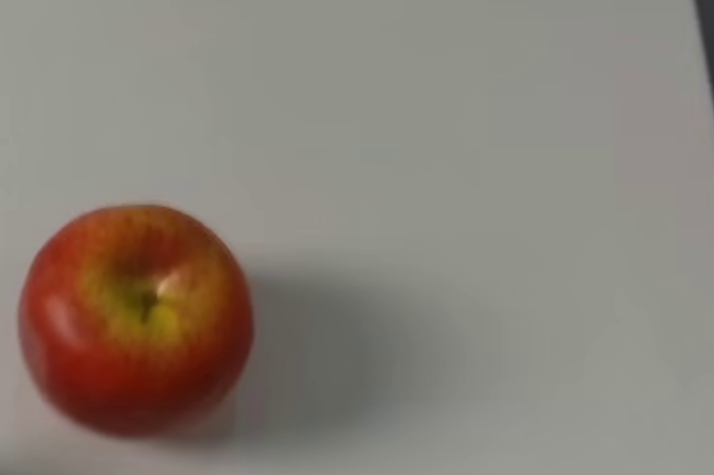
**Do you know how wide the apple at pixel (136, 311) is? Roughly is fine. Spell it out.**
Eight centimetres

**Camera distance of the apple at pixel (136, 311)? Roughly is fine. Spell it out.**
Forty centimetres

